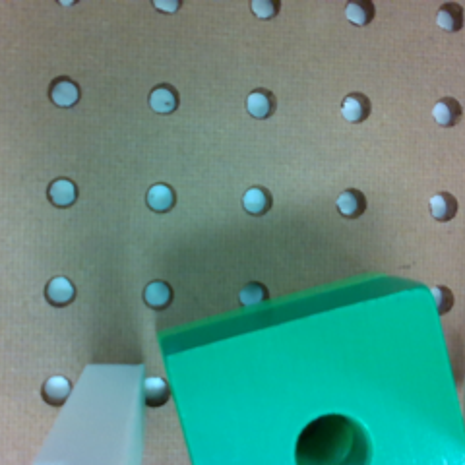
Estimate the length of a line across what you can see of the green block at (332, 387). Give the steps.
Actual size ≈ 5.9 cm
Edges: (180, 422), (449, 362)
Size in pixels = √((449 − 180)² + (422 − 362)²) = 276 px
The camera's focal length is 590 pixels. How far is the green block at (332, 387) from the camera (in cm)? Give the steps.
Distance = focal length × actual size / size in pixels = 590 × 5.9 / 276 = 12.6 cm
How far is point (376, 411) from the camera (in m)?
0.129
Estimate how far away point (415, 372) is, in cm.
12.9
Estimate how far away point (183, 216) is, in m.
0.155
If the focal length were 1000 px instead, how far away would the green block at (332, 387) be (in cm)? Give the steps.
Distance = focal length × actual size / size in pixels = 1000 × 5.9 / 276 = 21.4 cm
